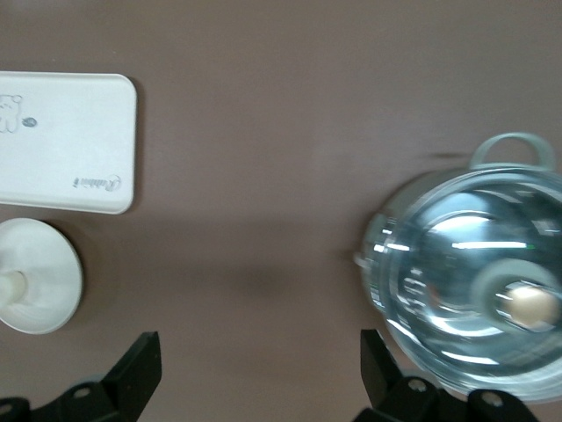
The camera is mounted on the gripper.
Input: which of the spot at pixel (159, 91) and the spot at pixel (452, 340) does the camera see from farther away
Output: spot at pixel (159, 91)
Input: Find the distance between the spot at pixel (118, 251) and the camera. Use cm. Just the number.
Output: 55.9
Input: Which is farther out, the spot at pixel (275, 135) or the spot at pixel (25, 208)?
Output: spot at pixel (25, 208)
